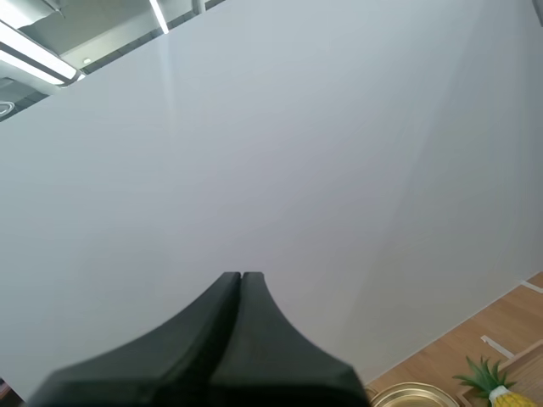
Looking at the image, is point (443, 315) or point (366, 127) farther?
point (443, 315)

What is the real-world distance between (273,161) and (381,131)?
0.211 metres

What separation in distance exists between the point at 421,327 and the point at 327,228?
313mm

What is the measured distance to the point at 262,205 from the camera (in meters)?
0.602

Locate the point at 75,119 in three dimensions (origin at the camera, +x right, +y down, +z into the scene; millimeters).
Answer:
(-330, -131, 540)

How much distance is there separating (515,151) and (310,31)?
1.575 ft

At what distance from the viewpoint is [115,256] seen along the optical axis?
0.574m

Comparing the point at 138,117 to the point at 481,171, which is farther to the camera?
the point at 481,171

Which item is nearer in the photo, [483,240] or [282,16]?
[282,16]

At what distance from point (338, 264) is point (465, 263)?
0.282 metres

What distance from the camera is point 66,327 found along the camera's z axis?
57.8 cm

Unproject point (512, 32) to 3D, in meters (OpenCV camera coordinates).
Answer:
(0.452, -0.318, 0.628)

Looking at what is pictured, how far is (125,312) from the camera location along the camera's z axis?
0.591 meters

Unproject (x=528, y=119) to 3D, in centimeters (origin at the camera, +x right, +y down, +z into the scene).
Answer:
(51.0, -15.9, 66.2)

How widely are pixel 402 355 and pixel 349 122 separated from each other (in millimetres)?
506

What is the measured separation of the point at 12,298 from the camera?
1.830 feet

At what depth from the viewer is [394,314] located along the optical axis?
2.252 ft

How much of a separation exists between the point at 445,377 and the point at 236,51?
70.9cm

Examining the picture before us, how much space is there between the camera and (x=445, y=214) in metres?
0.668

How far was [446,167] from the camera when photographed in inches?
25.62

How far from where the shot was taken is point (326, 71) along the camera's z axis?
587mm
